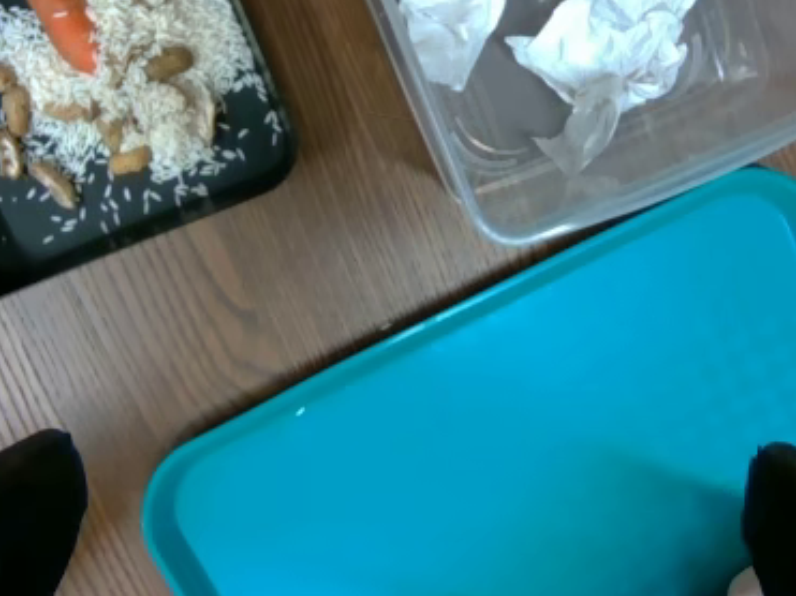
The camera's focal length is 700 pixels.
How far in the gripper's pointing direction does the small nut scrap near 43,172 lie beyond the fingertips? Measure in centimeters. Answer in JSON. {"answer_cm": 25.5}
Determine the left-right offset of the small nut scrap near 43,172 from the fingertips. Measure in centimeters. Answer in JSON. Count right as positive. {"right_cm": -18.9}
